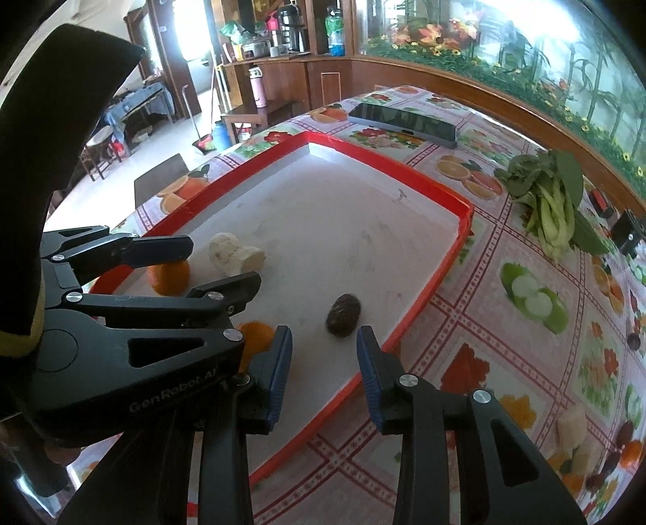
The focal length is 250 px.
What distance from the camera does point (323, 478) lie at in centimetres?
10.4

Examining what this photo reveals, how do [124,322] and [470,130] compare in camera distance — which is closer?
[124,322]

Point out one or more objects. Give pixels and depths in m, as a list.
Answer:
- red-rimmed white tray [451,258]: 0.144 m
- dark brown fruit [343,313]: 0.147 m
- phone [404,122]: 0.299 m

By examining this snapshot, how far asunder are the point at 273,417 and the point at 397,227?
0.564ft

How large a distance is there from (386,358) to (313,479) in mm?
90

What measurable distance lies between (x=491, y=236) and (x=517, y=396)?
0.141 metres

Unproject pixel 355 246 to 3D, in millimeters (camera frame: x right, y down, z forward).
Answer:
(27, -18, 190)

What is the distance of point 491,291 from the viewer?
15.9cm

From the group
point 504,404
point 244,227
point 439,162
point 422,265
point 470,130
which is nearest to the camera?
point 504,404

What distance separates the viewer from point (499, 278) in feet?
0.540

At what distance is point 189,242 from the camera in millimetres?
160

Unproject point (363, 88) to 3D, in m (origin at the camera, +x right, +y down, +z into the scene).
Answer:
(0.225, -0.958, 1.050)

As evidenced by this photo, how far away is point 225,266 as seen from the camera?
6.34 inches

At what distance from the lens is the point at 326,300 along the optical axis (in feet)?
0.543

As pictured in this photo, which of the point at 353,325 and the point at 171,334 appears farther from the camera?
the point at 353,325

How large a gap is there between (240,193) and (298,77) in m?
1.265

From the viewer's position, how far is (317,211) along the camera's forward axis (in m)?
0.213

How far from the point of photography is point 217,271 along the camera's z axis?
0.184 meters
